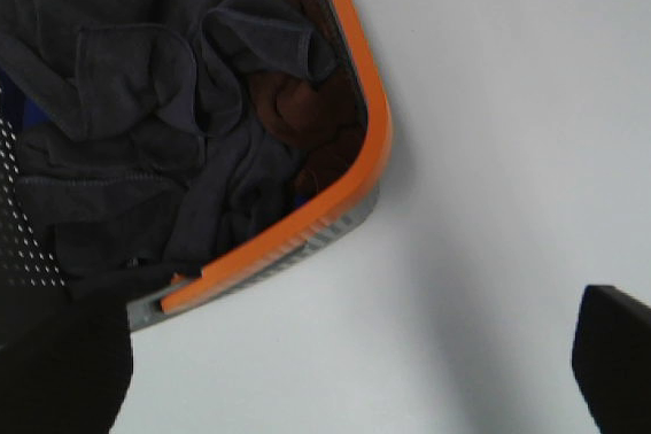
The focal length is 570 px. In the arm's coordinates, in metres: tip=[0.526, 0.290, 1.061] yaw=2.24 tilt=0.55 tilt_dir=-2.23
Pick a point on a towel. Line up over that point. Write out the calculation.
Towel: at (138, 79)
Spot straight below the gripper: (402, 290)
Error right in the picture ≈ -0.177 m
Error up in the picture ≈ 0.142 m
Picture right, in the arm's axes = (cos(yaw), sin(yaw)) = (cos(2.24), sin(2.24)) = (-0.620, 0.784)
Picture up, in the arm's axes = (-sin(yaw), cos(yaw)) = (-0.784, -0.620)
Move = error right × picture right + error up × picture up = -0.177 × (-0.620, 0.784) + 0.142 × (-0.784, -0.620) = (-0.002, -0.227) m
Target = tip + move = (0.526, 0.290) + (-0.002, -0.227) = (0.524, 0.063) m
Length of the move = √((-0.002)² + (-0.227)²) = 0.227 m
Already lined up (within 0.02 m)? 0.227 ≥ 0.02, so no
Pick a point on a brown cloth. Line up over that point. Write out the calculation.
Brown cloth: at (310, 114)
Spot straight below the gripper: (402, 290)
Error right in the picture ≈ -0.057 m
Error up in the picture ≈ 0.115 m
Picture right, in the arm's axes = (cos(yaw), sin(yaw)) = (cos(2.24), sin(2.24)) = (-0.620, 0.784)
Picture up, in the arm's axes = (-sin(yaw), cos(yaw)) = (-0.784, -0.620)
Move = error right × picture right + error up × picture up = -0.057 × (-0.620, 0.784) + 0.115 × (-0.784, -0.620) = (-0.055, -0.116) m
Target = tip + move = (0.526, 0.290) + (-0.055, -0.116) = (0.471, 0.174) m
Length of the move = √((-0.055)² + (-0.116)²) = 0.128 m
Already lined up (within 0.02 m)? 0.128 ≥ 0.02, so no
